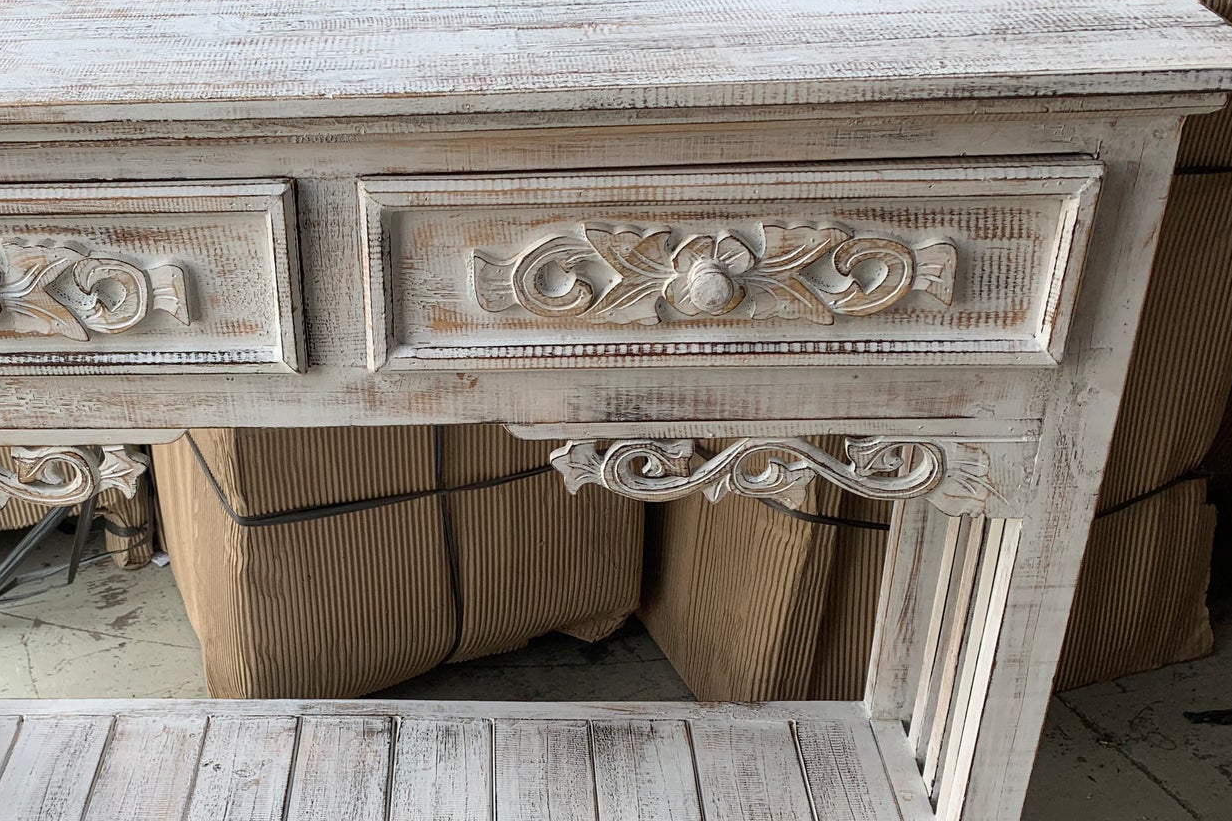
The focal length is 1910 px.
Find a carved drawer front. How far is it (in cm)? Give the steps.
Location: (724, 263)
Edges: (368, 276), (1080, 257)
Size in the image = sqrt((1080 - 368)^2 + (276 - 257)^2) = 712 px
Physical size: about 46.1 cm
Depth = focal length * physical size / size in the image = 1910 * 46.1 / 712 = 123.7 cm
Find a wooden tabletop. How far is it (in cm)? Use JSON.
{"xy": [396, 36], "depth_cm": 126.6}
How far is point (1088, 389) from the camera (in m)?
1.270
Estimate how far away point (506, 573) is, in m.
1.924
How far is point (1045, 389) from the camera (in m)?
1.275
